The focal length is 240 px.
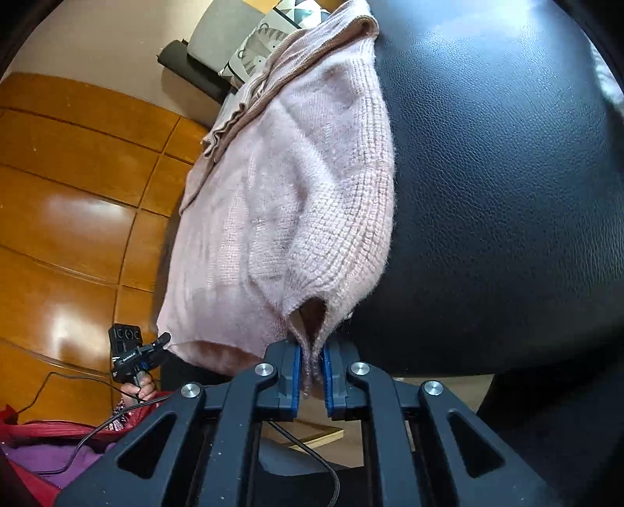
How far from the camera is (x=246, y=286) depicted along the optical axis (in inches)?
7.20

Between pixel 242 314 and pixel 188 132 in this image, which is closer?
pixel 242 314

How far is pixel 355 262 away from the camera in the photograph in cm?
10.2

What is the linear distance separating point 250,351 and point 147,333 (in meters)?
0.985

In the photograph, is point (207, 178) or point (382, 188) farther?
point (207, 178)

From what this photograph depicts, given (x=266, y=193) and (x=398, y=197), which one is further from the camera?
(x=266, y=193)

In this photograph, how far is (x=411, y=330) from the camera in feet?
0.335

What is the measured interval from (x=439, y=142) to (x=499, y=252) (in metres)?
0.066

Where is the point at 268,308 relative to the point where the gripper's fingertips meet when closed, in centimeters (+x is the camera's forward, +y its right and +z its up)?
(2.4, -2.7, 0.5)

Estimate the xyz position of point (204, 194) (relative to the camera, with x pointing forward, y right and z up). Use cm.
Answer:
(40.1, -19.1, 12.2)

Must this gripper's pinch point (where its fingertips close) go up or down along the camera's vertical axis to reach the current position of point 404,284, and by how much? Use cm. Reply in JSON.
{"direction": "up", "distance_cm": 2.5}

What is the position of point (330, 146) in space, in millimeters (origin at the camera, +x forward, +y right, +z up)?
(138, 14, 72)

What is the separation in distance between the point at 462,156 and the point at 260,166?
182mm

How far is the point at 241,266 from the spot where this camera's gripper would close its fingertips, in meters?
0.095

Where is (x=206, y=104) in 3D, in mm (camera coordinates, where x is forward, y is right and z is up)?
(1173, -645, 987)

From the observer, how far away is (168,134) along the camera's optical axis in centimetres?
112.8

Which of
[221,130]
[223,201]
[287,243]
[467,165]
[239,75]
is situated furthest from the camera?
[239,75]

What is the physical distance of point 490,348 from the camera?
0.076 metres

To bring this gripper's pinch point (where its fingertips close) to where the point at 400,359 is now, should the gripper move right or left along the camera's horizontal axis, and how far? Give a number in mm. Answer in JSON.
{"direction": "right", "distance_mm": 45}

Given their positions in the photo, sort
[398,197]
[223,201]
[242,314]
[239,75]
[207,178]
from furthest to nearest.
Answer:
1. [239,75]
2. [207,178]
3. [223,201]
4. [242,314]
5. [398,197]

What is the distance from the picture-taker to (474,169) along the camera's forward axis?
0.087 m

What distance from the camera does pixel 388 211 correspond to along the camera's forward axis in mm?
105

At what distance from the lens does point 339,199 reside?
0.383 ft

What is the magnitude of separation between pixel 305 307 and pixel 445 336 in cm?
6.7

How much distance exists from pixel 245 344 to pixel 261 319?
0.033 m

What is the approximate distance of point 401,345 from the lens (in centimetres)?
10.5

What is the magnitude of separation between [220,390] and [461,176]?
137mm
